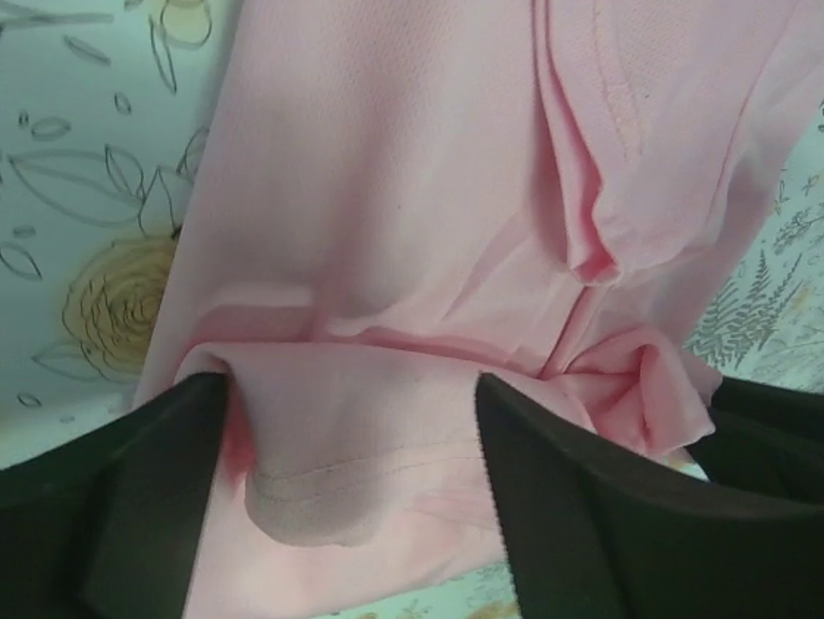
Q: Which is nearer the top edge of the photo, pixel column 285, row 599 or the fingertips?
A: The fingertips
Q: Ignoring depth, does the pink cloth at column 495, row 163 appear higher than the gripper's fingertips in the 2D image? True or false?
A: True
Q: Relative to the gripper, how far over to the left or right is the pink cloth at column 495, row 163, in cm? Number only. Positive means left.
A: -4.0
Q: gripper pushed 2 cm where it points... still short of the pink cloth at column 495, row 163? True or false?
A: True
